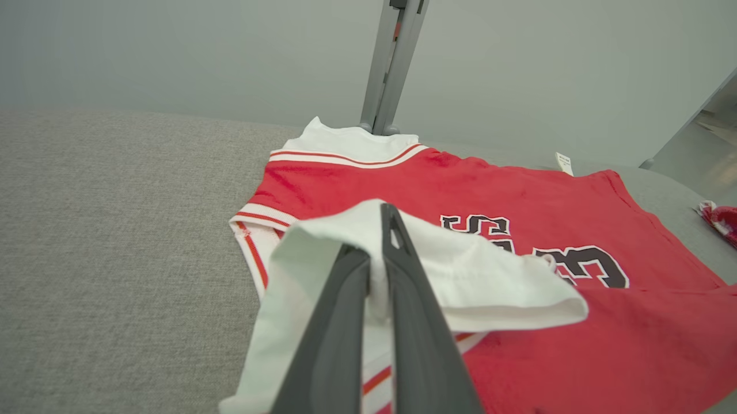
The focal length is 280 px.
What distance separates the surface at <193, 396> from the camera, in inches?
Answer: It's roughly 4.6 inches from the lens.
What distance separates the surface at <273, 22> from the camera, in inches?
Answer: It's roughly 18.4 inches from the lens.
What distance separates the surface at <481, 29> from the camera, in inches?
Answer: It's roughly 21.3 inches from the lens.
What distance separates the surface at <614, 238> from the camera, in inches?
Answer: It's roughly 10.1 inches from the lens.
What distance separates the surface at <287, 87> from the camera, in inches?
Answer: It's roughly 21.5 inches from the lens.
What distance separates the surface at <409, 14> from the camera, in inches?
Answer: It's roughly 19.8 inches from the lens.
